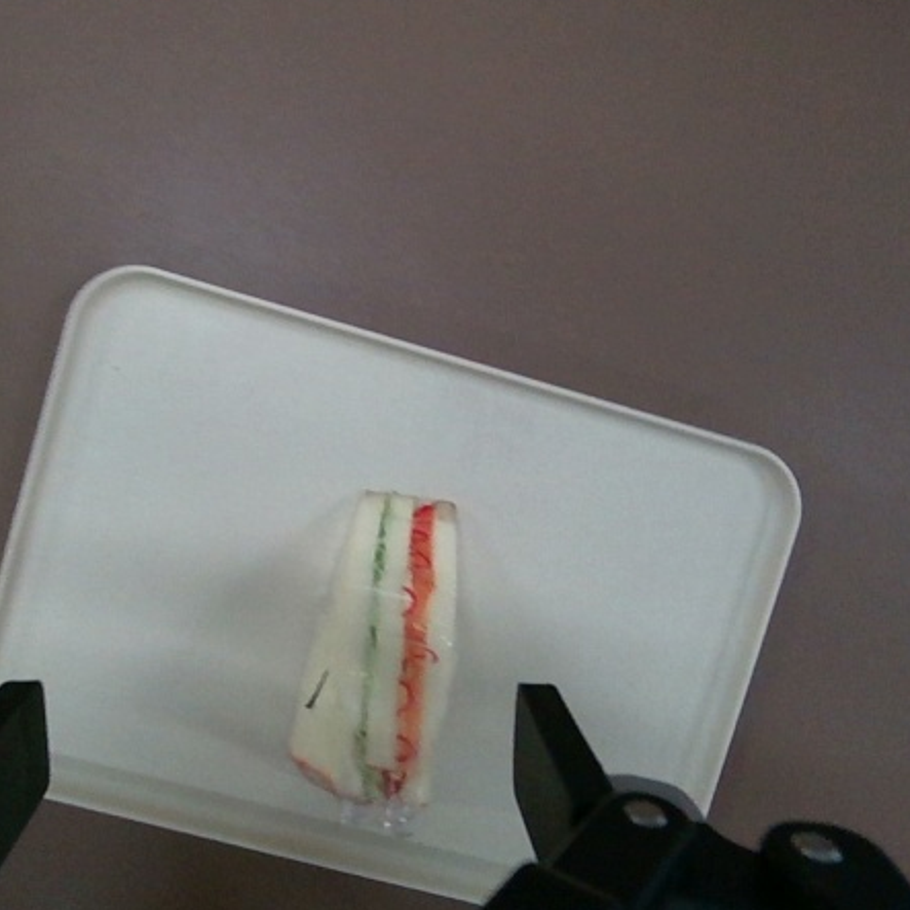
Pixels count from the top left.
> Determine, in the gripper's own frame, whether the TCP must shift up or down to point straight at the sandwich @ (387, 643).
down
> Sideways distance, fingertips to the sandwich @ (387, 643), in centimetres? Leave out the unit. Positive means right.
3.1
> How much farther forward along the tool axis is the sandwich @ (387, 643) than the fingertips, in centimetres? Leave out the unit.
17.3
